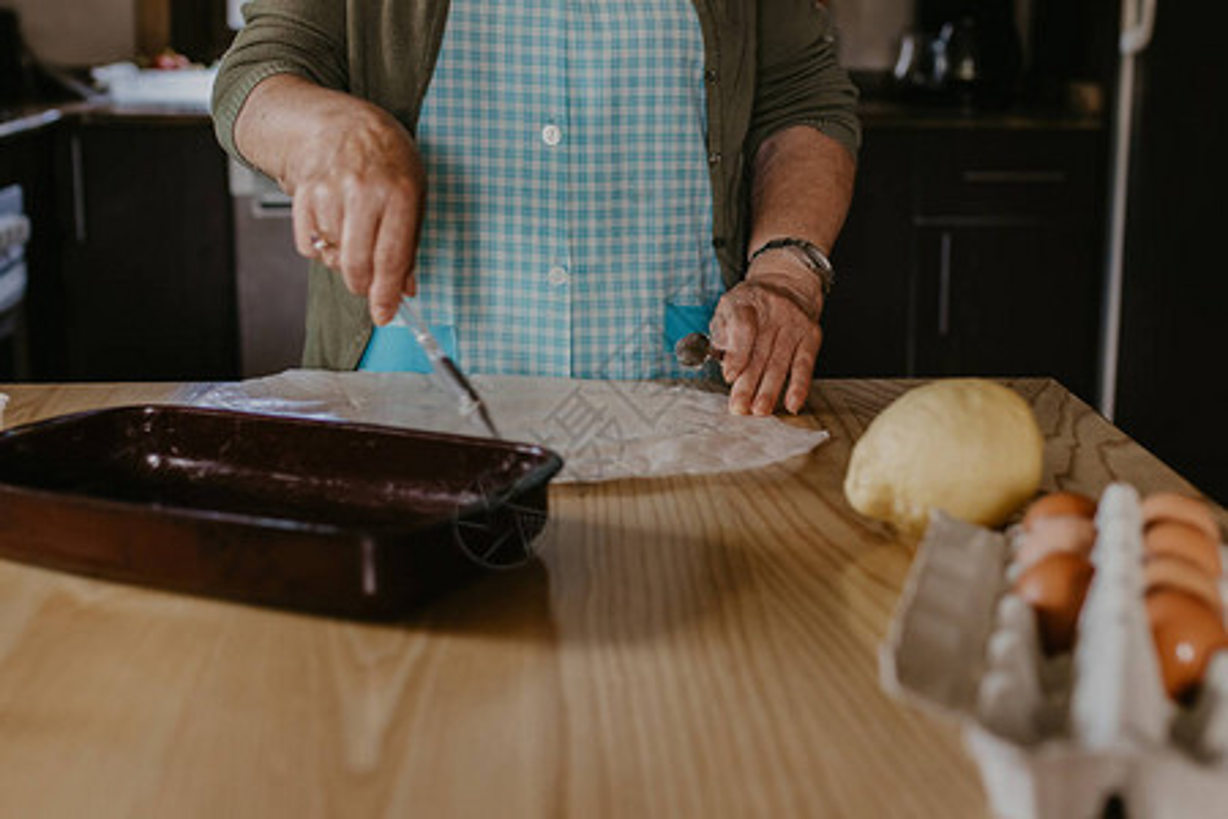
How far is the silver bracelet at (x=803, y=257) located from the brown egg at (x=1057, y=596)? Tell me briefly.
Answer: It's about 0.74 m.
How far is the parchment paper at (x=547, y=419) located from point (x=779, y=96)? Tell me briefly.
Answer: It's about 0.55 m.
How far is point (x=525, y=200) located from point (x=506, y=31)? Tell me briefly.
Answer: It's about 0.14 m.
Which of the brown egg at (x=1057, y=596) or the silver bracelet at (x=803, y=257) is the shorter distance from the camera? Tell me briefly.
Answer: The brown egg.
